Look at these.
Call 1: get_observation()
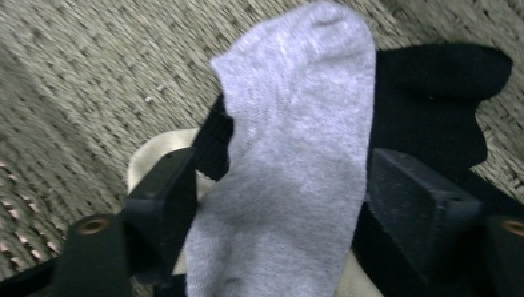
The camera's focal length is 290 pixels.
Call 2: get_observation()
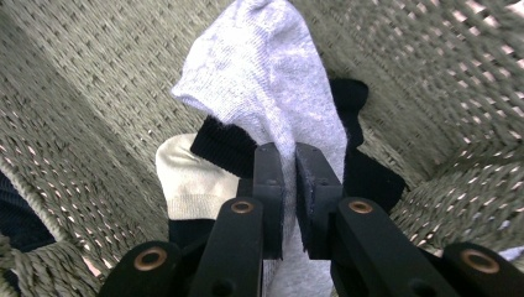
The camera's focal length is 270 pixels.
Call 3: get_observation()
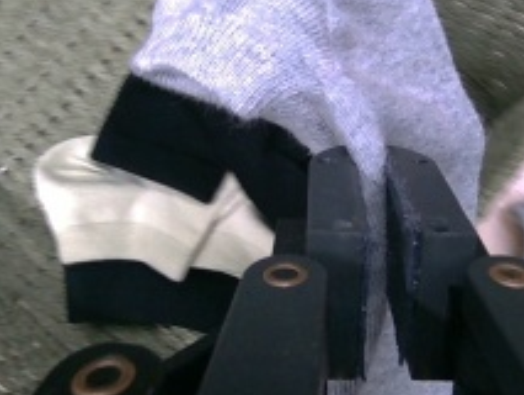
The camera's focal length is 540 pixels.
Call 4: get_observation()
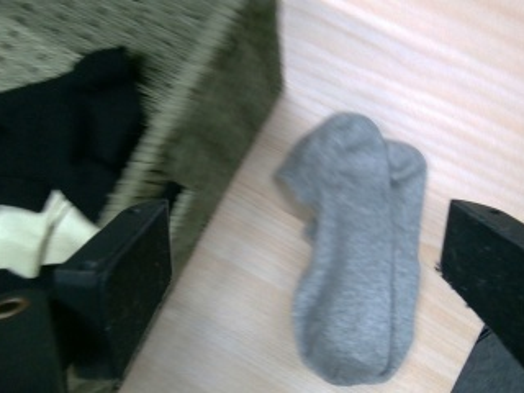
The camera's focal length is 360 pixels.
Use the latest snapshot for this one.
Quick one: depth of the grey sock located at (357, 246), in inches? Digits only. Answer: 8.8
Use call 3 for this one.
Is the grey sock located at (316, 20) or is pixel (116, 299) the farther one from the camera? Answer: pixel (116, 299)
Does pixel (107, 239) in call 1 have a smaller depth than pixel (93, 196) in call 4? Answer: yep
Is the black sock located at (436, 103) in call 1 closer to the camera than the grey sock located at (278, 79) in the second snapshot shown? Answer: nope
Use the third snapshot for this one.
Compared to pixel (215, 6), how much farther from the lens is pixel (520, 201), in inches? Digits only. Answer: 7.1
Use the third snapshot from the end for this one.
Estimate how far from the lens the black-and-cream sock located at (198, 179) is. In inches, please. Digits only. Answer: 8.0
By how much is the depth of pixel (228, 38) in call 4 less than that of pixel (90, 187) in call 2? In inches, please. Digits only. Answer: 4.0
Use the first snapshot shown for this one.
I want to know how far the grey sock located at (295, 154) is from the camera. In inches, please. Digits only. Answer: 4.4
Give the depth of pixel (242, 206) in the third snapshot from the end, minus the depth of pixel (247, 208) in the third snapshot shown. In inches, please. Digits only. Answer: -7.5
